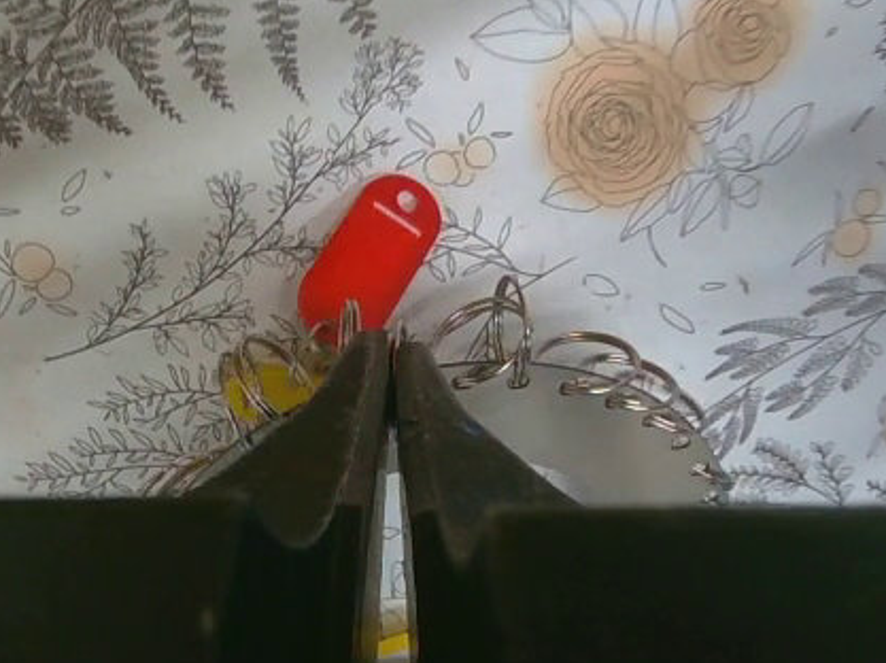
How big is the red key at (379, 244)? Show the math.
Real span: about 4.1 cm
Edge pixels: (332, 321), (417, 183)
Apparent span = sqrt((417 - 332)^2 + (321 - 183)^2) = 162 px
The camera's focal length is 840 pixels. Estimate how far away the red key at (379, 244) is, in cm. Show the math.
Distance = focal length * real span / apparent span = 840 * 4.1 / 162 = 21.3 cm
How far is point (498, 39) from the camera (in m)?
0.212
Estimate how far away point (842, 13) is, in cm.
22.3
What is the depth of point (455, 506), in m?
0.075
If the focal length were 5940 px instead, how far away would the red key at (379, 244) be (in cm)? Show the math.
Distance = focal length * real span / apparent span = 5940 * 4.1 / 162 = 150.3 cm
